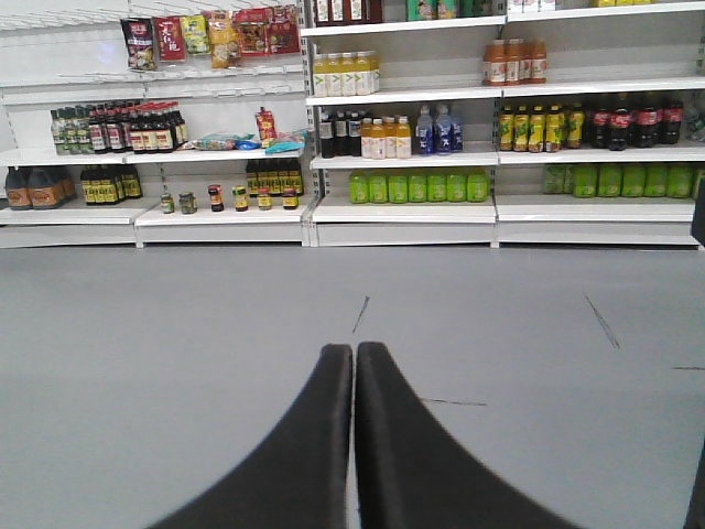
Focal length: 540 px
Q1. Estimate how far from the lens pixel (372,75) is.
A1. About 8.2 feet.

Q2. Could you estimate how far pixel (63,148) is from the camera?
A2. About 9.4 feet.

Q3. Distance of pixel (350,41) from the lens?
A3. About 8.7 feet.

